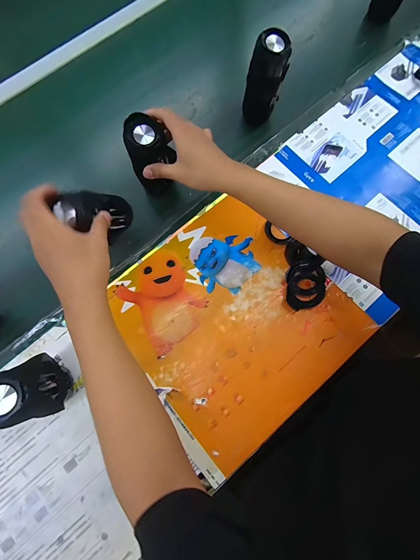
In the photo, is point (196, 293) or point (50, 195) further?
point (196, 293)

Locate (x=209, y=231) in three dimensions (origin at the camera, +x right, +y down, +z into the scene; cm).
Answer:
(0.0, -9.4, 51.1)

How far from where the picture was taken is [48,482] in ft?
1.360

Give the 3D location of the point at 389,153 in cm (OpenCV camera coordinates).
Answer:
(37.5, -26.5, 55.1)

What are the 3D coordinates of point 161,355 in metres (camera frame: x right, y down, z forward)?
(-0.083, 0.131, 0.457)

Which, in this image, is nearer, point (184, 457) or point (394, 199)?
point (184, 457)

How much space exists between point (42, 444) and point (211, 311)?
0.346 meters

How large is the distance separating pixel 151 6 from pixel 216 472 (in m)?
1.064

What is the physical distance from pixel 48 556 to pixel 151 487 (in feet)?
0.954

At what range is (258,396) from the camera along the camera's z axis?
17.21 inches

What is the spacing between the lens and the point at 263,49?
0.453 metres

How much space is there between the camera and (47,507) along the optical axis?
16.02 inches

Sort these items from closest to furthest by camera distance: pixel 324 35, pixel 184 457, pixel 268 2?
1. pixel 184 457
2. pixel 324 35
3. pixel 268 2

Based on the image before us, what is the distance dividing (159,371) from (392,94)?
753 mm

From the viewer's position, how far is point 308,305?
0.459 meters

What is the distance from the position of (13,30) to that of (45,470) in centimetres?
121.8

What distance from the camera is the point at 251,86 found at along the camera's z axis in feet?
1.679

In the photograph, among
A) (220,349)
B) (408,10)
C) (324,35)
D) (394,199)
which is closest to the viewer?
(220,349)

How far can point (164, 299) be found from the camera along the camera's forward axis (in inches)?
18.88

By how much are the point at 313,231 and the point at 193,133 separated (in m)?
0.228

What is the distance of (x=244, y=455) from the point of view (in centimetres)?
41.8

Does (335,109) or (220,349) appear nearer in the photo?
(220,349)

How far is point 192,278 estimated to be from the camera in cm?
48.7
